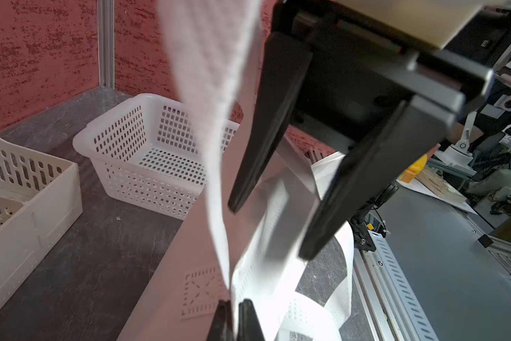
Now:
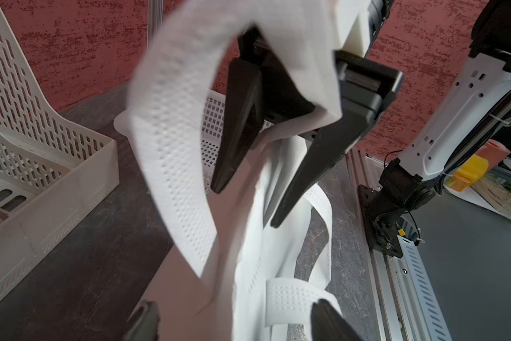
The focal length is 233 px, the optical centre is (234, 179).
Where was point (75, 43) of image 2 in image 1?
[12, 53]
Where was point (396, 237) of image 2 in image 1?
[368, 232]
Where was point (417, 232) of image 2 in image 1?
[382, 224]
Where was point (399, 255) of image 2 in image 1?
[373, 249]
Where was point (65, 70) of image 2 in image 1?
[1, 84]
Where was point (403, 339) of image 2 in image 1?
[391, 330]
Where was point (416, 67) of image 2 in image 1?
hidden
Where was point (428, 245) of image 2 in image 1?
[394, 236]
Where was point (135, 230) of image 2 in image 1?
[109, 264]
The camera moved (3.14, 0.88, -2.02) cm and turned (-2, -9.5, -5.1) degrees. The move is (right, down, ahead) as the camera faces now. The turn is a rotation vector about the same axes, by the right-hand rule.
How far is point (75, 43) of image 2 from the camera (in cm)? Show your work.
In image 1: (12, 53)
Lens distortion: small, but non-square pixels can throw off triangulation
Depth by eye ≈ 52.8 cm
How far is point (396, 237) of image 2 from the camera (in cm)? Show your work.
In image 1: (368, 232)
Lens distortion: small
Corrected for the turn = (368, 232) rotated by (2, 9.5, 5.1) degrees = (418, 244)
Parallax in x = 418 - 396 = 22 px
Pixels from centre = 418 - 234 = 184 px
Depth = (focal length · move right - pixels from centre · move ahead) / parallax = (233 · 3.14 - 184 · (-2.02)) / 22 = (731.62 - (-371.68)) / 22 = 1103.3 / 22 = 50.1 cm
